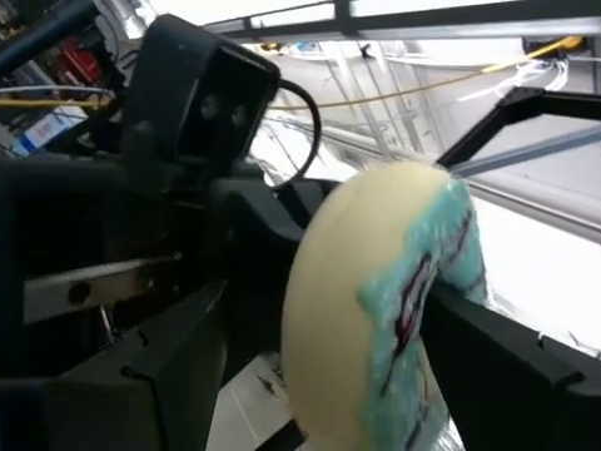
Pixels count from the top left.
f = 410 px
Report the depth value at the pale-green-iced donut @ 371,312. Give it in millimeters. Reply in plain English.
80 millimeters or so.
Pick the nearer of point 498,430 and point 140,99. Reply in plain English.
Point 498,430 is the nearer one.
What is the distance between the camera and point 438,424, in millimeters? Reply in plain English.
Somewhere near 106 millimeters.
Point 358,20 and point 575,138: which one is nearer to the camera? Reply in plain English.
It looks like point 575,138 is nearer.
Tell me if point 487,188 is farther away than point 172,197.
Yes.
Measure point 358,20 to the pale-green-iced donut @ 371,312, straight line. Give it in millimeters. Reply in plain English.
About 2100 millimeters apart.
